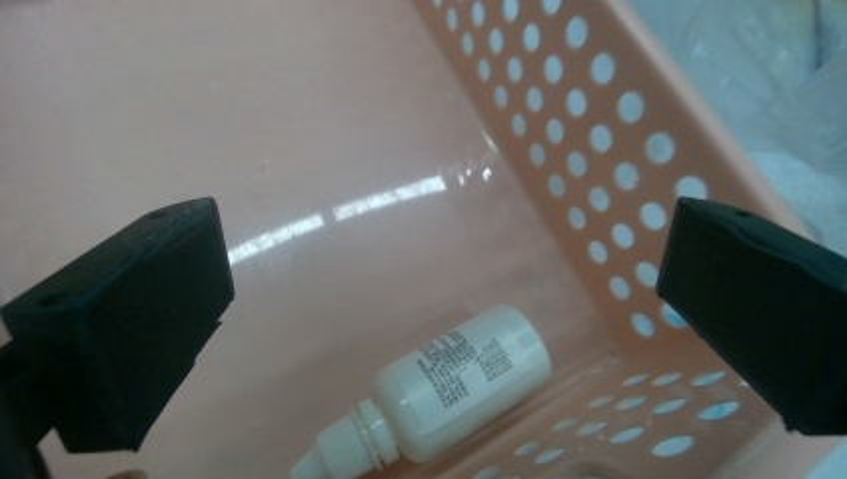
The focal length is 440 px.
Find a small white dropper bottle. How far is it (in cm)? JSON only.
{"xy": [464, 384], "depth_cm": 12.6}
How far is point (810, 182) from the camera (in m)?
0.217
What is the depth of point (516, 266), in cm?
17.6
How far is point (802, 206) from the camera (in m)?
0.212
